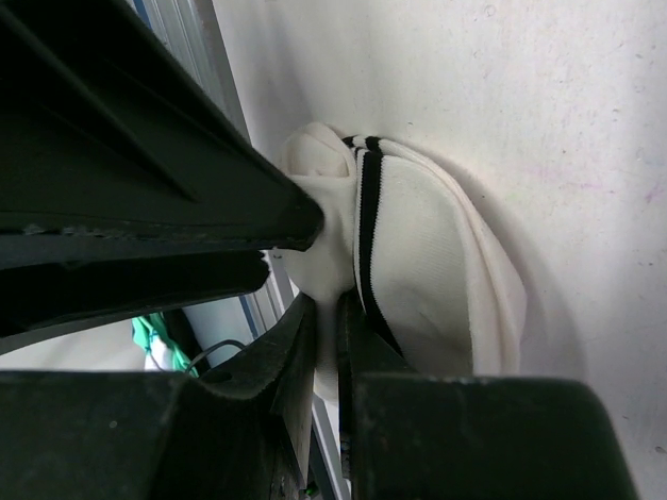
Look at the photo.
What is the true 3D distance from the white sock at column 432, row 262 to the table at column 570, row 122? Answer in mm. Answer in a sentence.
From the white sock at column 432, row 262 to the table at column 570, row 122 it is 42 millimetres.

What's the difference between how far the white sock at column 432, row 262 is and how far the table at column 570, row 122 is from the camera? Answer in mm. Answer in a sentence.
Compared with the table at column 570, row 122, the white sock at column 432, row 262 is farther from the lens by 30 millimetres.

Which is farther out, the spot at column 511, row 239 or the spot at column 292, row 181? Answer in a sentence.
Of the spot at column 511, row 239 and the spot at column 292, row 181, the more remote from the camera is the spot at column 292, row 181.

